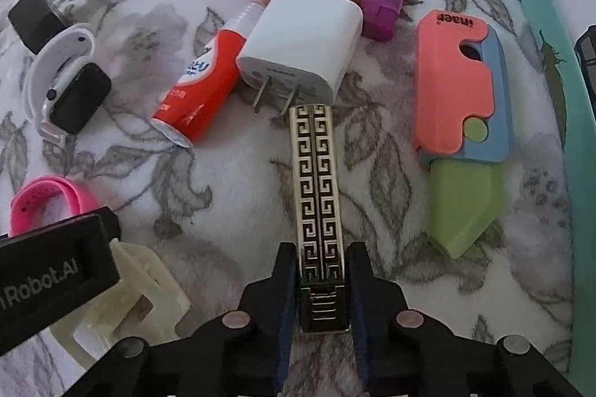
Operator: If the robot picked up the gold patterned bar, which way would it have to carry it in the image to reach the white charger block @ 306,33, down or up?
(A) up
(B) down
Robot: A
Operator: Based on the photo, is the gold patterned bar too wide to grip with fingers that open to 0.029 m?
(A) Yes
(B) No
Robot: B
